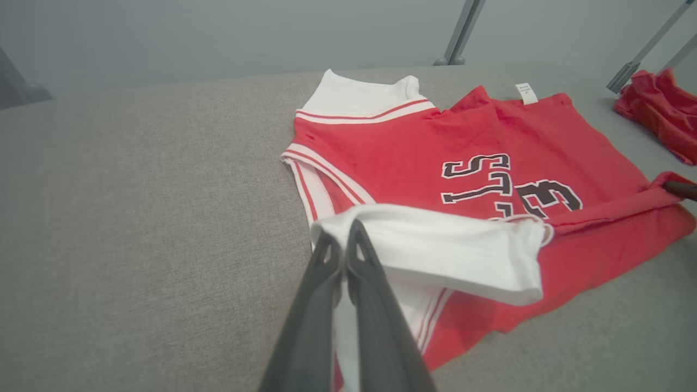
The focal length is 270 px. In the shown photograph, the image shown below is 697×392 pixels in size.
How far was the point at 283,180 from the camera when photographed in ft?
0.73

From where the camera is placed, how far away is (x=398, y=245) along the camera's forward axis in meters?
0.12

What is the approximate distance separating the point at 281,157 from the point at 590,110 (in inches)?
18.37

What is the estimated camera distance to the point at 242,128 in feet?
0.86

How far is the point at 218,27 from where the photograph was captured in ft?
1.68

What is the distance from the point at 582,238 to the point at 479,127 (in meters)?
0.14

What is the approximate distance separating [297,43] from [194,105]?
0.40 metres

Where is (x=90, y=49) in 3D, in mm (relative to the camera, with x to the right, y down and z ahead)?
(-479, -295, 465)

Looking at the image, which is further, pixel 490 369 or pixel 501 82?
pixel 501 82

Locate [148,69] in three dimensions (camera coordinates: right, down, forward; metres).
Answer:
(-0.406, -0.283, 0.526)

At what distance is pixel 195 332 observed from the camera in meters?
0.15

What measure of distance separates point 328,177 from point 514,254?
14.3 cm

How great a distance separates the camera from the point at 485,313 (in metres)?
0.17

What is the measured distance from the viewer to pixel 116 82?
1.716 ft

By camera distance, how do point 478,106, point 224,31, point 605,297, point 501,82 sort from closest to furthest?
point 605,297 < point 478,106 < point 501,82 < point 224,31

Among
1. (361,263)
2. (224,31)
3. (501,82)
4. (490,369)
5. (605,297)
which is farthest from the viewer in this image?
(224,31)

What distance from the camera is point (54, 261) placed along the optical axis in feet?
0.54

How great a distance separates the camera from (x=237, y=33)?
0.53 m

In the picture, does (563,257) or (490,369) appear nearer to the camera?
(490,369)

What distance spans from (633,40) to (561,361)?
1416 millimetres

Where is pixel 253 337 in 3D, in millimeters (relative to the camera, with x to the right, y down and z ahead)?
(-56, 76, 156)

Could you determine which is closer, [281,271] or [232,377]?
[232,377]

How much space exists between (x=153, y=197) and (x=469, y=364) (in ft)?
0.82
